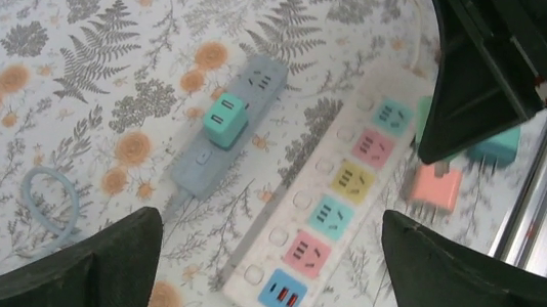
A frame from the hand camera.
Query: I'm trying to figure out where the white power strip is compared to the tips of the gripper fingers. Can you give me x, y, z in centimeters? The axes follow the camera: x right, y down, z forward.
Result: (1.2, 8.3, 21.7)
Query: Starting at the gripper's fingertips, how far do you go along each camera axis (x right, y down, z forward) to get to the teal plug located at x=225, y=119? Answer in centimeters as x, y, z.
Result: (-4.0, -6.3, 22.9)
